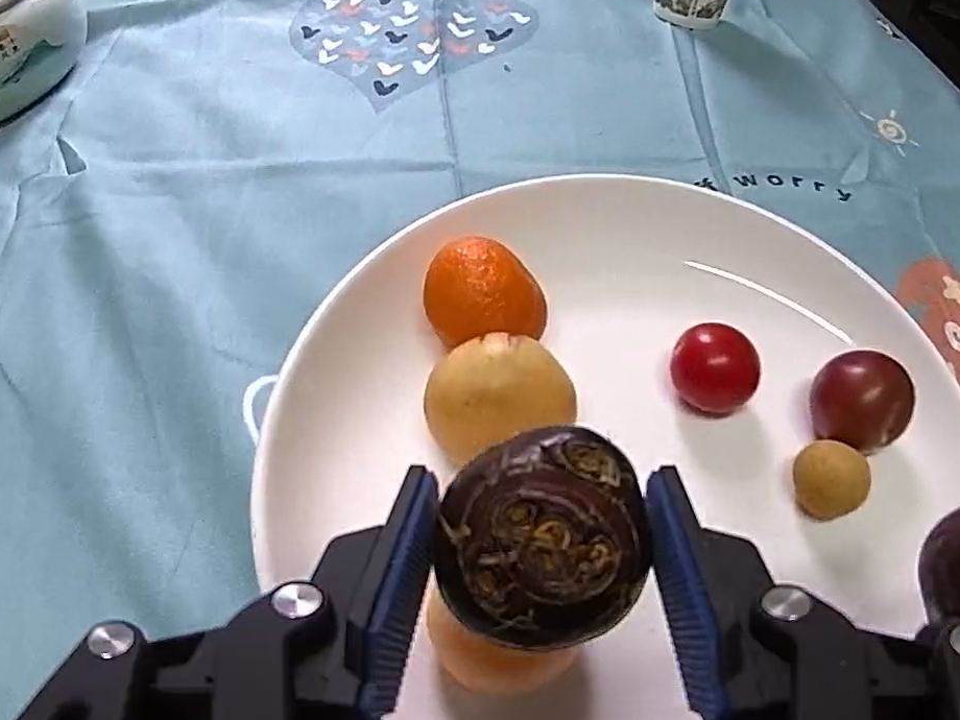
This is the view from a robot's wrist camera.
Going by the picture, should the reddish plum be shifted left or right to make it less off-centre?
Left

In a horizontally mirrored copy of this shot, the red cherry tomato at column 713, row 366 sits on which side of the reddish plum, right or left?
Right

Is it false that the red cherry tomato at column 713, row 366 sits right of the photo's centre?
No

